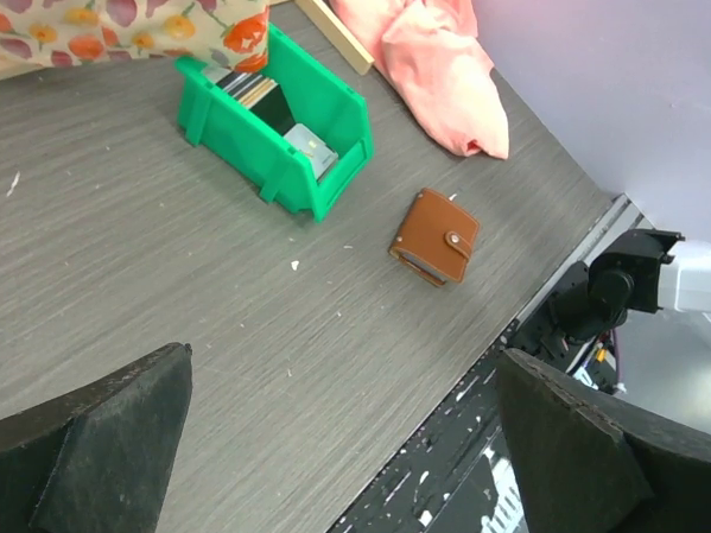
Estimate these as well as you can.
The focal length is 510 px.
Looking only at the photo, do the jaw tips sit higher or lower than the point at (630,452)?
Higher

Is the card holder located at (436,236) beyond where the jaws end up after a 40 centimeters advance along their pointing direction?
Nope

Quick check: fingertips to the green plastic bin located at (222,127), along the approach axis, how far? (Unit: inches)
12.9 inches

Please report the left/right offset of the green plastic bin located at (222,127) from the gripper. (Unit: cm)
Left: 11.3 centimeters

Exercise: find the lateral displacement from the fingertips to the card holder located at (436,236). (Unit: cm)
Right: 9.7 centimeters

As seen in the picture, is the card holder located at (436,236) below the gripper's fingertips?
Nope

